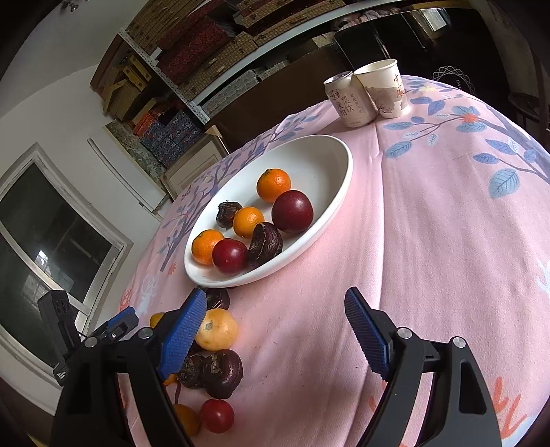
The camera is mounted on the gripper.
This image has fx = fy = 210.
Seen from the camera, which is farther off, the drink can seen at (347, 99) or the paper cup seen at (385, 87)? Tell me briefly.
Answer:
The drink can is more distant.
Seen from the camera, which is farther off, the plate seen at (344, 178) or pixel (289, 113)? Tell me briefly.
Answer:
Pixel (289, 113) is more distant.
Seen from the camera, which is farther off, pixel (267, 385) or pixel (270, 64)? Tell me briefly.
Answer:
Pixel (270, 64) is more distant.
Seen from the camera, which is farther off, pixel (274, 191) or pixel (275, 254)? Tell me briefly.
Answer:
Pixel (274, 191) is more distant.
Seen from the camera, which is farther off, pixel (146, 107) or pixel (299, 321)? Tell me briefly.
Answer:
Pixel (146, 107) is more distant.
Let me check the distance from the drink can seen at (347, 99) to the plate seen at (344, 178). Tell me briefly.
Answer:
They're about 18.6 cm apart.
